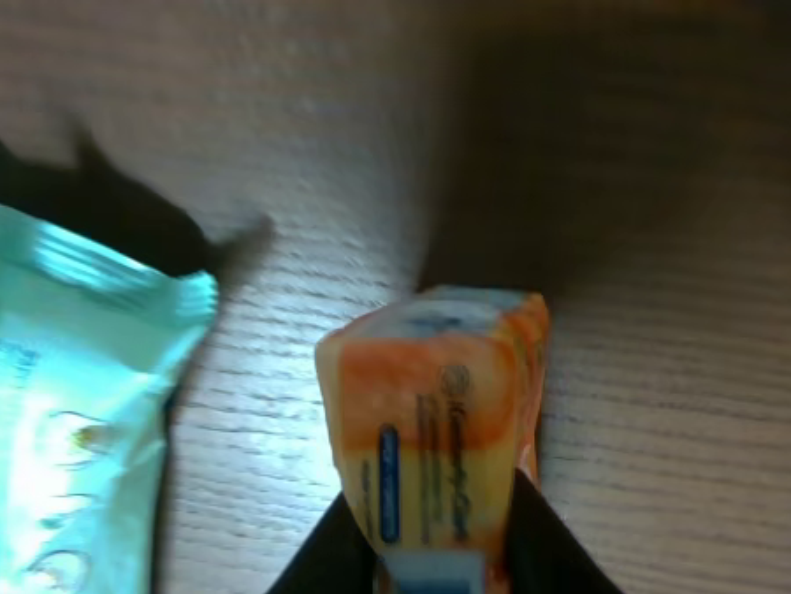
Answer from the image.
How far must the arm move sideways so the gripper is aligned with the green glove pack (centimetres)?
Left by 6.7 centimetres

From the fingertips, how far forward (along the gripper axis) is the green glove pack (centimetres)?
1.4 centimetres

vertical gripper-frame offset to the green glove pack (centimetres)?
Up by 2.8 centimetres

